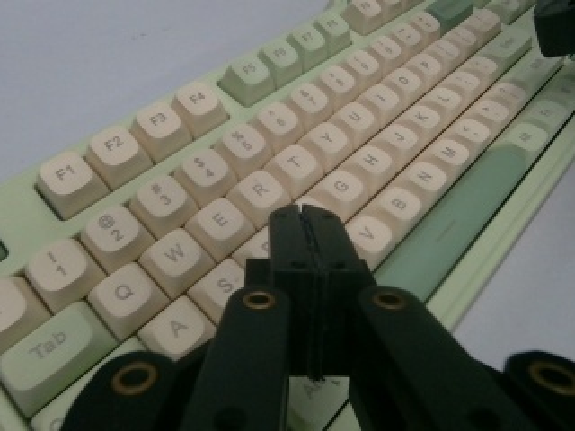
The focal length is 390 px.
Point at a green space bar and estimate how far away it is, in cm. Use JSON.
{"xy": [415, 266], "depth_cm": 12.9}
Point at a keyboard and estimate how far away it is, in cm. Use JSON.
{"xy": [398, 117], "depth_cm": 17.6}
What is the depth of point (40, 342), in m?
0.105
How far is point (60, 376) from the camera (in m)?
0.103
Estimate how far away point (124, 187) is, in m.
0.139
